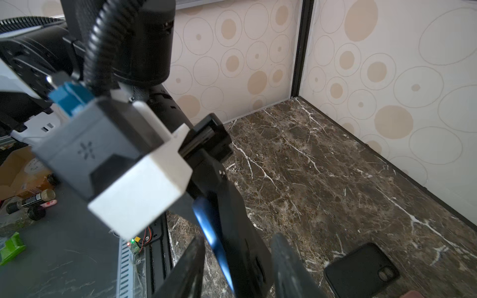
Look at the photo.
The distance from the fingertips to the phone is 44.9 centimeters.
